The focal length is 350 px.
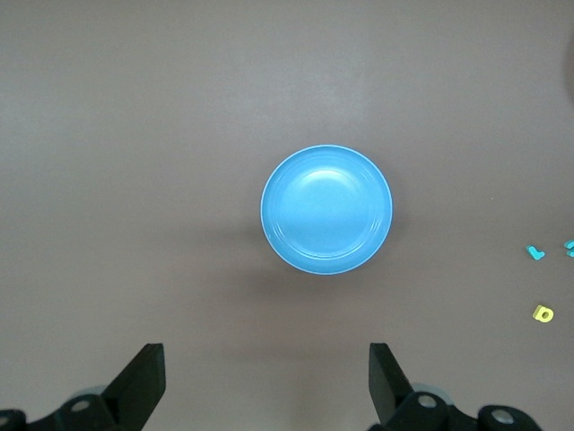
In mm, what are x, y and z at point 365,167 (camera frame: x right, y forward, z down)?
(112, 516, -77)

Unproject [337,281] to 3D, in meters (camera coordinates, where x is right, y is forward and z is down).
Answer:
(0.078, 0.567, 0.101)

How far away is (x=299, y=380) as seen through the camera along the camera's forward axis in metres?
0.60

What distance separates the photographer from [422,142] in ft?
1.71

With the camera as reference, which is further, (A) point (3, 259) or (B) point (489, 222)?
(A) point (3, 259)

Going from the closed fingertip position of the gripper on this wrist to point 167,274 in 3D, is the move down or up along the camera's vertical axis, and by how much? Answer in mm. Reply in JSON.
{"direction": "down", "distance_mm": 29}

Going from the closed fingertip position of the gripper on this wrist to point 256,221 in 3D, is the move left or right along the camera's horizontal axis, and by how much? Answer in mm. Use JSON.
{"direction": "left", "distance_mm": 43}

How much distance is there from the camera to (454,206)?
0.54 m

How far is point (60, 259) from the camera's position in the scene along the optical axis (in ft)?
1.90

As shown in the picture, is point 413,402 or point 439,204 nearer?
point 413,402

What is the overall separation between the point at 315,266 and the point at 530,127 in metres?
0.38

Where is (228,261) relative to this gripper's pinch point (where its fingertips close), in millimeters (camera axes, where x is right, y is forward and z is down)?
(-90, 404, 7)

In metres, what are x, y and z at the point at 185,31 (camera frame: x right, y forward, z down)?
(-0.153, 0.505, -0.274)

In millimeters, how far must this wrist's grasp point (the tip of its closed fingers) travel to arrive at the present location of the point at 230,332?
456

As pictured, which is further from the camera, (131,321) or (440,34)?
(131,321)

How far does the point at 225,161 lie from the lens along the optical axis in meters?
0.54

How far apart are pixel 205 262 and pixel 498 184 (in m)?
0.47

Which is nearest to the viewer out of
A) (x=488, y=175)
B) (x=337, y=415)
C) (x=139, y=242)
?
(x=488, y=175)

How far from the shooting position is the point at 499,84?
1.639 ft

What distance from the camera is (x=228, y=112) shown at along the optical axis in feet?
1.72

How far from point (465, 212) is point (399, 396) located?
48.9cm

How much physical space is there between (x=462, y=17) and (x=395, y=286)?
16.05 inches

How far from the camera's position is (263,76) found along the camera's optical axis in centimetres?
51.2

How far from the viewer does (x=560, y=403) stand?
1.938 ft

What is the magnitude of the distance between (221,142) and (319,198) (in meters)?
0.17

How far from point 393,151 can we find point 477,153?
12.6 centimetres

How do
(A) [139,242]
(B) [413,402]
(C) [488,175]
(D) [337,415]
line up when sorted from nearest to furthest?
1. (B) [413,402]
2. (C) [488,175]
3. (A) [139,242]
4. (D) [337,415]
